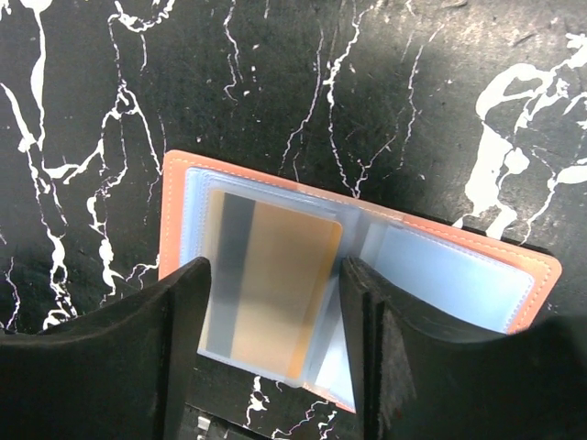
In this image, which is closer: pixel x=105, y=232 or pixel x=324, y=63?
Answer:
pixel x=324, y=63
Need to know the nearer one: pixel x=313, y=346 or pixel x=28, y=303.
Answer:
pixel x=313, y=346
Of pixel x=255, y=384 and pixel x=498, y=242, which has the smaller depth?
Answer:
pixel x=498, y=242
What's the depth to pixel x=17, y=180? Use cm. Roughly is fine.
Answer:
19
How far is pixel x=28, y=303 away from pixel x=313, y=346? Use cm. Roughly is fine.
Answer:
19
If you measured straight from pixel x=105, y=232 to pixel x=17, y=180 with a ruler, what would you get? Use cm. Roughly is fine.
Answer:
6
